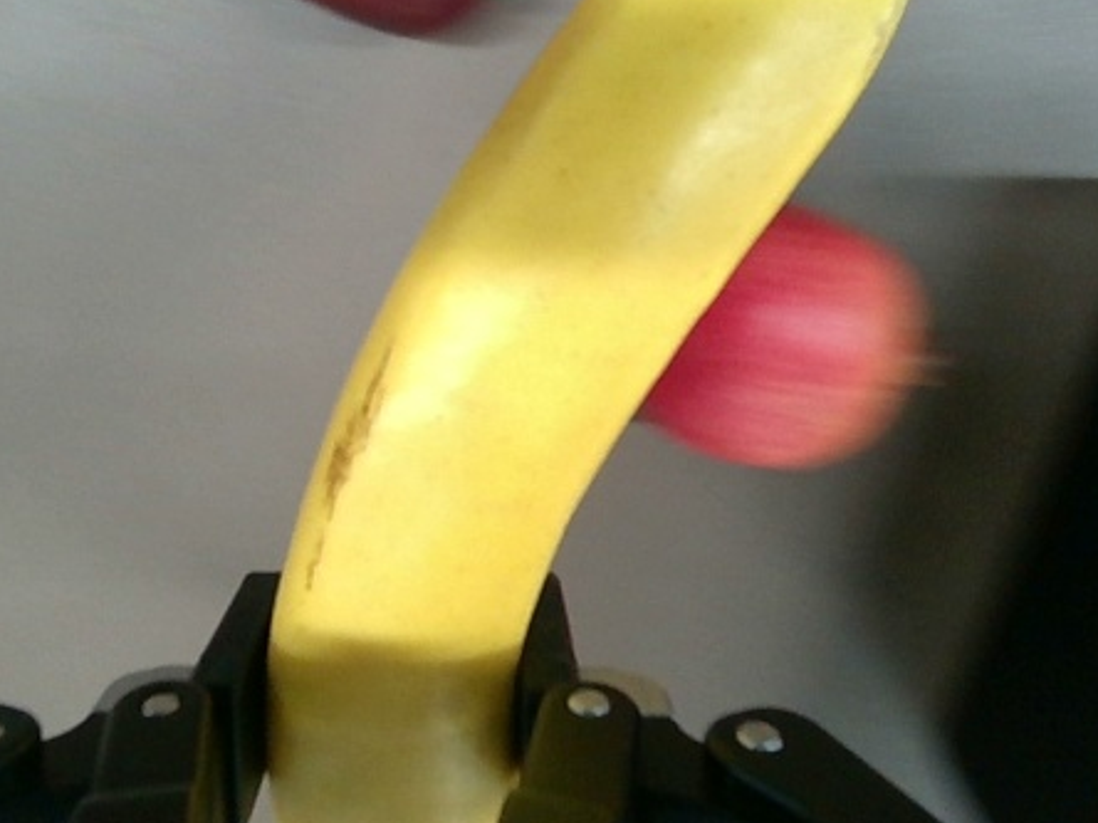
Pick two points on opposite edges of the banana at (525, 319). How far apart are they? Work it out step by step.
Physical span ≈ 3.4 cm
Endpoints: (407, 261), (651, 381)
Span in the image = √((651 - 407)² + (381 - 261)²) = 272 px
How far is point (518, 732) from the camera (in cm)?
13.5
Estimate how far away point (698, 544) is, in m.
0.336
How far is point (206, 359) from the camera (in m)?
0.324
